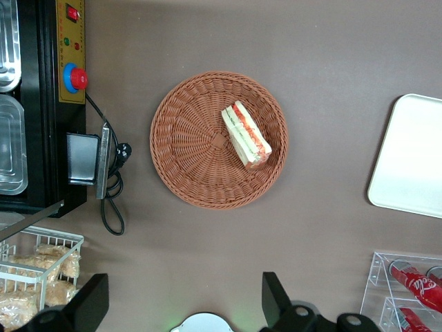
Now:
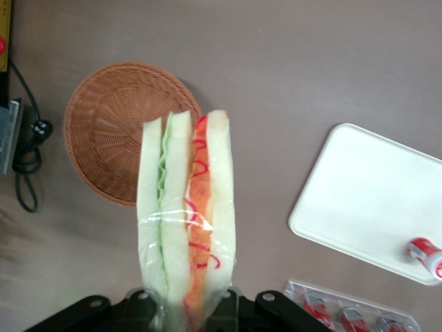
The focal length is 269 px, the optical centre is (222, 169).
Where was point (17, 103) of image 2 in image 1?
[108, 129]
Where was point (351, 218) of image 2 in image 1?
[424, 181]
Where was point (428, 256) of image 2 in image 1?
out of view
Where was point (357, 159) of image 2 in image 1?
[421, 125]
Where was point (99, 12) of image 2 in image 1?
[164, 33]
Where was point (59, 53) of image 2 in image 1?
[130, 78]
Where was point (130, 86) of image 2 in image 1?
[204, 96]
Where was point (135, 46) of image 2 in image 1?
[202, 58]
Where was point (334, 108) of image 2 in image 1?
[393, 83]
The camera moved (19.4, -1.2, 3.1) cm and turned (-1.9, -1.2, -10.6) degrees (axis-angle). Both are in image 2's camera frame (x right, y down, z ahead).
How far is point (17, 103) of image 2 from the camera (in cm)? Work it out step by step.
Match in image 1: (108, 129)
Lens distortion: small
Without the rotation = (108, 129) rotated by (1.9, 1.2, 10.6) degrees = (124, 100)
Shift in x = 124 - 17 = 107 px
Pixels from centre = 124 - 222 = -98 px
Depth = (focal length * move right - pixels from centre * move ahead) / shift = (269 * 19.4 - (-98) * 3.1) / 107 = (5218.6 - (-303.8)) / 107 = 5522.4 / 107 = 51.6 cm
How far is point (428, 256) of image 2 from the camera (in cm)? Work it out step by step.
Match in image 1: out of view, so can't triangulate
Estimated depth: about 54.6 cm
